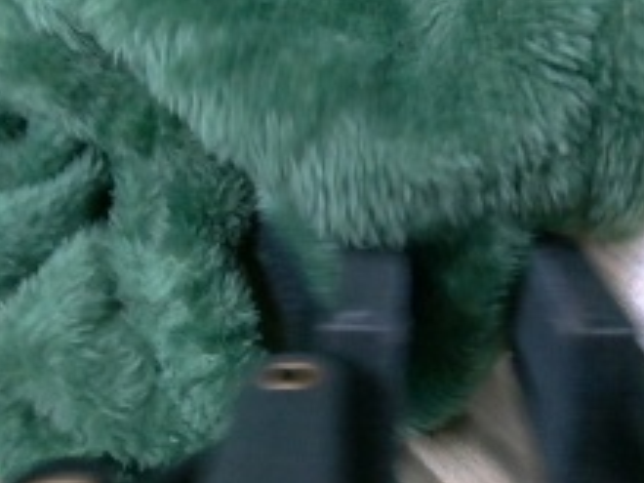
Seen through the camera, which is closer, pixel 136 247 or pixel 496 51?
pixel 496 51

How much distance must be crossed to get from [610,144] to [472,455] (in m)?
0.059

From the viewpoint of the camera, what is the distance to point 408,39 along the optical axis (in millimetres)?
89

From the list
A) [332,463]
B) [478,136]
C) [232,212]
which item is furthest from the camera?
[232,212]

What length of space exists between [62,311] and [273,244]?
0.046m

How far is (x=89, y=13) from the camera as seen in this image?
115 millimetres

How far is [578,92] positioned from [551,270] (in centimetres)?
2.4

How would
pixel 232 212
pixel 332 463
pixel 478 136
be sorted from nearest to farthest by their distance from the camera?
pixel 332 463 → pixel 478 136 → pixel 232 212

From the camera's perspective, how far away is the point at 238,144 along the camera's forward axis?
0.320 ft

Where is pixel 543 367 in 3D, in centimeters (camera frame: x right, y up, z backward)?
(2.8, -1.6, -7.7)

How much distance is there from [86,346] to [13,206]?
0.153ft

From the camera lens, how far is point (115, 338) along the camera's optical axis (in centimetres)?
11.9

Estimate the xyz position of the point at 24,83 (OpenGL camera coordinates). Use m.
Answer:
(-0.057, 0.031, -0.129)

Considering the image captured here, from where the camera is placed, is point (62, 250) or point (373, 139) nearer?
point (373, 139)

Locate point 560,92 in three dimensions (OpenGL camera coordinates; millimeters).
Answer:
(32, 20, -81)

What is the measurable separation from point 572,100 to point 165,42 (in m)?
0.063

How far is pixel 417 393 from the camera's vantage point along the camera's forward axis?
3.78 inches

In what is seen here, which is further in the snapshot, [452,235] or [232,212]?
[232,212]

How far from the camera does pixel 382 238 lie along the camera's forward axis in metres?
0.091

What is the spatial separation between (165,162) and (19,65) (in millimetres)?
35

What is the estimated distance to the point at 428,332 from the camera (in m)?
0.094

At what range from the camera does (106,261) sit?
0.131 meters

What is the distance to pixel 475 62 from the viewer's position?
8.4cm
